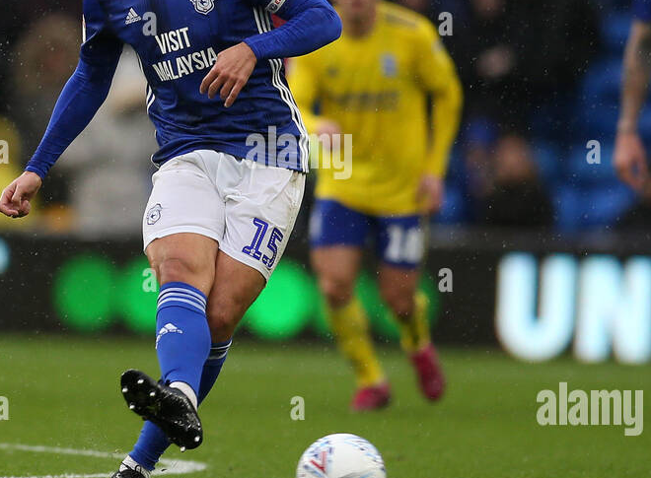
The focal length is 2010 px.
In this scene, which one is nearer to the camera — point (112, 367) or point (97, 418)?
point (97, 418)

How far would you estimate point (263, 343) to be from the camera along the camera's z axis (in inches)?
578

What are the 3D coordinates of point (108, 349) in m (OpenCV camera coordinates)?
(-1.54, 0.78, 14.28)

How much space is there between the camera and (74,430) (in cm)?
939

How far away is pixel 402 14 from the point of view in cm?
1119

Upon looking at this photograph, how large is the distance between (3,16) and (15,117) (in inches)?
33.5

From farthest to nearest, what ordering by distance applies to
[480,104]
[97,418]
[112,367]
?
[480,104], [112,367], [97,418]

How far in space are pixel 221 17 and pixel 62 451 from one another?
2.40 metres

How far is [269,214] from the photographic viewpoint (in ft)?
22.4

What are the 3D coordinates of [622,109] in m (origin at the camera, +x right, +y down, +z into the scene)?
(1.56, -0.68, 10.60)

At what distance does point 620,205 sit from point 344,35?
4.80m

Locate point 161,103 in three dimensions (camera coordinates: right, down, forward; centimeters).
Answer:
(-58, -47, 706)

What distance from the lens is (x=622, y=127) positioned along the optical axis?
10.6 meters

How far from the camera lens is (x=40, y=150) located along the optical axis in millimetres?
7030

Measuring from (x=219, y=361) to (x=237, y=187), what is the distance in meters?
0.61

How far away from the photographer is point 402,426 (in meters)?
10.1

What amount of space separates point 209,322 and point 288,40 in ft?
3.22

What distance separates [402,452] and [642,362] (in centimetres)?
547

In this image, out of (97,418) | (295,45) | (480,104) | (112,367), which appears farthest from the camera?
(480,104)

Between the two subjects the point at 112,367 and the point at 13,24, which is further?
the point at 13,24

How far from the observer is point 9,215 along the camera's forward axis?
6.77 metres

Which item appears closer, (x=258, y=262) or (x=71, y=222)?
(x=258, y=262)

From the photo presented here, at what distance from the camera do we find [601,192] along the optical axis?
51.0 ft
